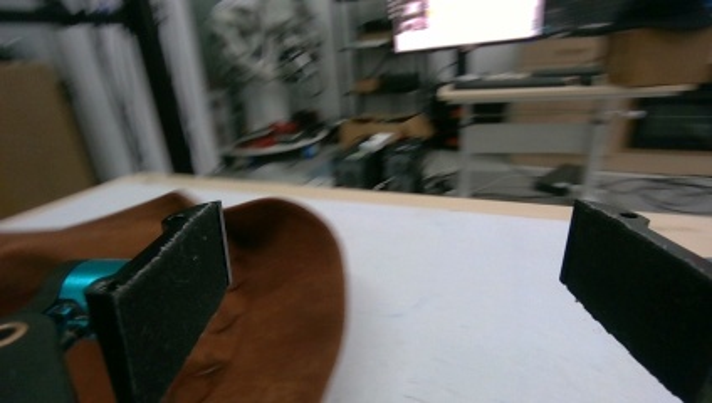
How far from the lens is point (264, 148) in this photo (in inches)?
119.93

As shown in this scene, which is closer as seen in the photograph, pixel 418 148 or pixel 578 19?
pixel 578 19

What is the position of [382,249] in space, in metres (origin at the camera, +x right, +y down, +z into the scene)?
(0.027, 0.050, 0.376)

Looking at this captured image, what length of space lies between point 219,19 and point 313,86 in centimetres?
110.6

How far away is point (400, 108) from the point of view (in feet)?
11.052

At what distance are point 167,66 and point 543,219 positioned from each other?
1.428 m

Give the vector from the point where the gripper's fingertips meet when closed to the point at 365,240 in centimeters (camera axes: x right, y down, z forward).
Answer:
(0.2, 3.6, 28.1)

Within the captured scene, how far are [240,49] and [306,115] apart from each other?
0.846 meters

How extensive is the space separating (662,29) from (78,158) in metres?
2.381

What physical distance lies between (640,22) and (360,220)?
1.295 m

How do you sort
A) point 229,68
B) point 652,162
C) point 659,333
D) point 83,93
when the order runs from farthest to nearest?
1. point 229,68
2. point 652,162
3. point 83,93
4. point 659,333

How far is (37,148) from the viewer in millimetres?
1547

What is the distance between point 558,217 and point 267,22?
3.151m

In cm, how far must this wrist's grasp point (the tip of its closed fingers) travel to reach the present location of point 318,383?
12.0

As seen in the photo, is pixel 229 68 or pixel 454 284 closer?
pixel 454 284

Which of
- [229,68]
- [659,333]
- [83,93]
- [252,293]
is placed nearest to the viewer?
[659,333]

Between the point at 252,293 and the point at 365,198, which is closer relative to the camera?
the point at 252,293

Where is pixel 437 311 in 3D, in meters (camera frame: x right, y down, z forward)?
(0.064, 0.086, 0.283)

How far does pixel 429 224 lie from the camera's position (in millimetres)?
418

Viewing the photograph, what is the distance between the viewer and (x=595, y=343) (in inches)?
9.51

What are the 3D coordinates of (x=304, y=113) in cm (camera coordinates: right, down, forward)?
(-48.3, -83.6, 348.3)

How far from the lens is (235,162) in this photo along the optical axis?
314.2 centimetres

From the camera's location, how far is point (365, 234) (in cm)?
41.0

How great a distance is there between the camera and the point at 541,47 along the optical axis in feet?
7.328

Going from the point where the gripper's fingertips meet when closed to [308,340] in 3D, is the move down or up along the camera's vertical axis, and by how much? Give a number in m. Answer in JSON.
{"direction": "down", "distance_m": 0.077}

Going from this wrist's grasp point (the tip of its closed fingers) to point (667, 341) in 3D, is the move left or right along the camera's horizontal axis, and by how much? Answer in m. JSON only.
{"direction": "right", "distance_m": 0.048}

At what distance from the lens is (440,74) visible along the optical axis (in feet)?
10.626
